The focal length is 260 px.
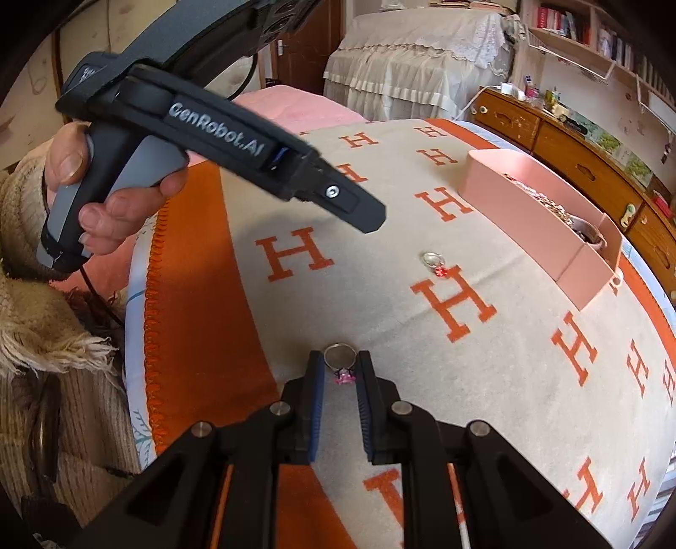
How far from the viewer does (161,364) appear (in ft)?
0.407

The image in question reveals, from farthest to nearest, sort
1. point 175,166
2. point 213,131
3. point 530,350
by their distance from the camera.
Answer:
point 530,350
point 175,166
point 213,131

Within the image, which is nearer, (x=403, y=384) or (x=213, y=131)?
(x=213, y=131)

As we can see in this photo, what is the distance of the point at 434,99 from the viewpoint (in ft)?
3.031

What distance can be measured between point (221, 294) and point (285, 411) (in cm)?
10.8

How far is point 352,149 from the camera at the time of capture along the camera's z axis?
0.962 feet

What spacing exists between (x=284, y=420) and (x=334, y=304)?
0.088m

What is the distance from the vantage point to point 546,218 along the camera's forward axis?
151 mm

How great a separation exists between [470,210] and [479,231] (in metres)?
0.033

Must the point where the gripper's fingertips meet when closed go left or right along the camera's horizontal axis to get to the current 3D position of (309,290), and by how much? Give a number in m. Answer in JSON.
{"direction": "left", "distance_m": 0.019}

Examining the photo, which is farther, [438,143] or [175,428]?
[438,143]

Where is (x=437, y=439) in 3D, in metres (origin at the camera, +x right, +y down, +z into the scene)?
(0.028, 0.043, 0.062)

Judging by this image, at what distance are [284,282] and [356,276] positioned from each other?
1.83 inches

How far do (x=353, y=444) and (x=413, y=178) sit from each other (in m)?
0.249

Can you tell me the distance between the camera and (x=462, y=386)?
120 millimetres

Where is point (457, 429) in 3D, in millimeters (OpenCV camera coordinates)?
(38, 45, 69)

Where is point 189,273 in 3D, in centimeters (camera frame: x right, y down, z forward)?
(-11.1, -1.4, 17.0)

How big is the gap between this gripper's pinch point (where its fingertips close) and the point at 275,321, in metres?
0.045

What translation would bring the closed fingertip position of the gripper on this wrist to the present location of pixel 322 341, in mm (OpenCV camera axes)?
(-10, -9, 9)

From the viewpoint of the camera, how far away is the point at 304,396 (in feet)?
0.281

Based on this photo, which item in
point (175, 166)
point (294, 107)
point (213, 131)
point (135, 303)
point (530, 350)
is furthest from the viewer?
point (294, 107)

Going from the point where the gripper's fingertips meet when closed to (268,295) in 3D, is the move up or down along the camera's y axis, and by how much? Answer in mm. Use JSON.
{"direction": "up", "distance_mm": 34}

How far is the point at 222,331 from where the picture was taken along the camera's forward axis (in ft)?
0.463

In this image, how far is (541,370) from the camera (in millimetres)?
120

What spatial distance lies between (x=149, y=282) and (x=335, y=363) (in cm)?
15.6

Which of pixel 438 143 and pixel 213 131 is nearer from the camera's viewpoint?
pixel 213 131

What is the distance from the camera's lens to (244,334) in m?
0.140
